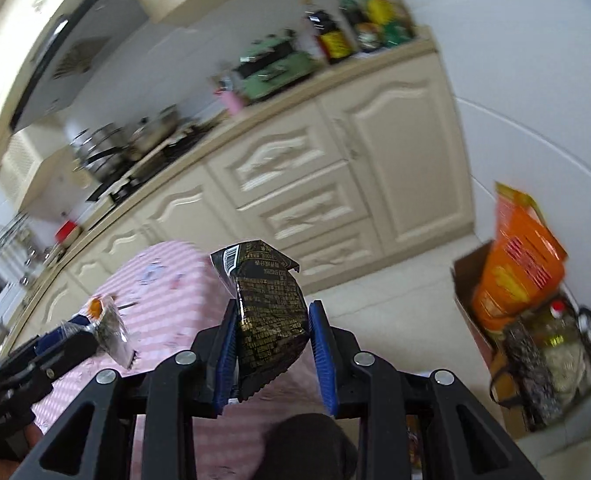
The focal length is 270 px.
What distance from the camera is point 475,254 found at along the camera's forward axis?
715 millimetres

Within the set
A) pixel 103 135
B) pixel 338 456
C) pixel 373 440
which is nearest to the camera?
pixel 373 440

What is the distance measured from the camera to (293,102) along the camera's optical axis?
0.695m

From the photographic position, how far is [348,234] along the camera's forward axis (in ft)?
3.214

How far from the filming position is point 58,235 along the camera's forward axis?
147.5cm

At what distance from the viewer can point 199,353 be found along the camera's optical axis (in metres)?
0.082

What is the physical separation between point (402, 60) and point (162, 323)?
0.827 m

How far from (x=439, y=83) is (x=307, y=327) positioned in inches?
32.94

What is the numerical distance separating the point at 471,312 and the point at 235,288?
863 mm

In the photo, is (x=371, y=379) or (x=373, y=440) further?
(x=371, y=379)

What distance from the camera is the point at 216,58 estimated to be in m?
1.039

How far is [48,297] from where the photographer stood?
1007 mm

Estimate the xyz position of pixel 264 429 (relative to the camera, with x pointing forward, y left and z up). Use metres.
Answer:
(0.324, 0.040, -0.278)

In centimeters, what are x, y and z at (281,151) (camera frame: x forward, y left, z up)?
(78.9, 4.1, 27.0)

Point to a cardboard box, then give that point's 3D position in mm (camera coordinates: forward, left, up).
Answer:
(467, 280), at (749, -566, -130)

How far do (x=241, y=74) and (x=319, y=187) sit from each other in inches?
18.79

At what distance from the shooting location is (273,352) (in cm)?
10.0

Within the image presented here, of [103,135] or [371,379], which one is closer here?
[371,379]
